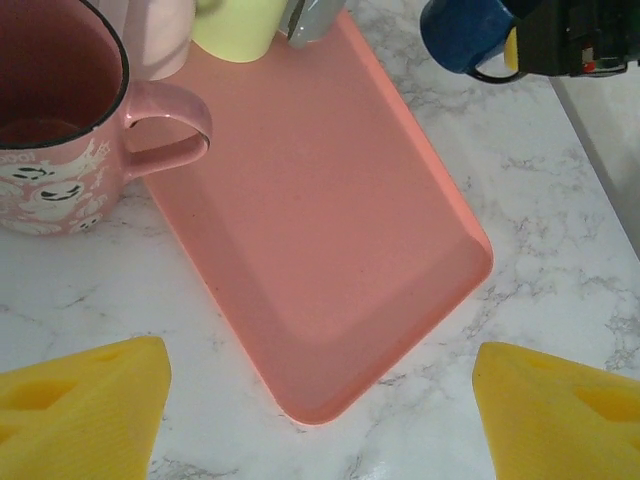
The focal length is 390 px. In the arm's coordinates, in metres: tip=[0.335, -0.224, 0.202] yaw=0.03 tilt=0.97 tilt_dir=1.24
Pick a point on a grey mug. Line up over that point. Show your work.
Grey mug: pixel (315, 15)
Going straight down, the gripper lands at: (192, 375)
Gap right in the image ≈ 0.060 m
Gap up in the image ≈ 0.301 m
Image right, in the arm's axes = (cos(yaw), sin(yaw)) = (cos(0.03), sin(0.03)) = (1.000, 0.030)
Image up, in the arm's axes = (-sin(yaw), cos(yaw)) = (-0.030, 1.000)
Move = gap right × image right + gap up × image up = 0.060 × (1.000, 0.030) + 0.301 × (-0.030, 1.000) = (0.051, 0.303) m
New position = tip + move = (0.335, -0.224) + (0.051, 0.303) = (0.386, 0.079) m
Length of the move = √(0.051² + 0.303²) = 0.307 m
Lined up before the move (within 0.02 m)? 0.307 ≥ 0.02, so no
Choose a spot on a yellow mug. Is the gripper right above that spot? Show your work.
Yellow mug: pixel (235, 24)
Going straight down, the gripper lands at: (192, 375)
Gap right in the image ≈ -0.007 m, ignoring height (the point only appears right of the landing spot because of the viewpoint)
Gap up in the image ≈ 0.258 m
Image right, in the arm's axes = (cos(yaw), sin(yaw)) = (cos(0.03), sin(0.03)) = (1.000, 0.030)
Image up, in the arm's axes = (-sin(yaw), cos(yaw)) = (-0.030, 1.000)
Move = gap right × image right + gap up × image up = -0.007 × (1.000, 0.030) + 0.258 × (-0.030, 1.000) = (-0.015, 0.258) m
New position = tip + move = (0.335, -0.224) + (-0.015, 0.258) = (0.320, 0.034) m
Length of the move = √((-0.015)² + 0.258²) = 0.258 m
Lined up (within 0.02 m)? 0.258 ≥ 0.02, so no
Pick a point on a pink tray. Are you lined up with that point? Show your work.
Pink tray: pixel (330, 250)
Going straight down, the gripper lands at: (192, 375)
Gap right in the image ≈ 0.098 m
Gap up in the image ≈ 0.100 m
Image right, in the arm's axes = (cos(yaw), sin(yaw)) = (cos(0.03), sin(0.03)) = (1.000, 0.030)
Image up, in the arm's axes = (-sin(yaw), cos(yaw)) = (-0.030, 1.000)
Move = gap right × image right + gap up × image up = 0.098 × (1.000, 0.030) + 0.100 × (-0.030, 1.000) = (0.095, 0.103) m
New position = tip + move = (0.335, -0.224) + (0.095, 0.103) = (0.430, -0.121) m
Length of the move = √(0.095² + 0.103²) = 0.140 m
Lined up (within 0.02 m)? 0.140 ≥ 0.02, so no
